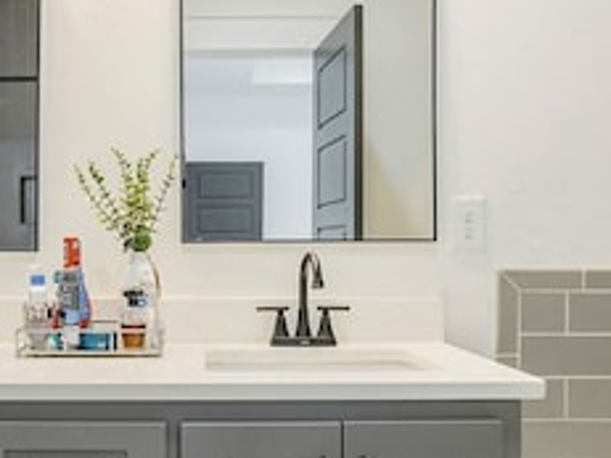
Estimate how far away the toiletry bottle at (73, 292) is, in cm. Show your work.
Opposite edges: (71, 236), (74, 349)
Real size ≈ 24.0 cm
Apparent size = sqrt((74 - 71)^2 + (349 - 236)^2) = 113 px
Focal length ≈ 860 px
Distance from the camera = focal length * real size / apparent size = 860 * 24.0 / 113 = 182.7 cm
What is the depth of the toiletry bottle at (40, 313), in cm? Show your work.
Opposite edges: (39, 265), (39, 352)
Real size ≈ 18.1 cm
Apparent size = 352 - 265 = 87 px
Distance from the camera = focal length * real size / apparent size = 860 * 18.1 / 87 = 178.9 cm
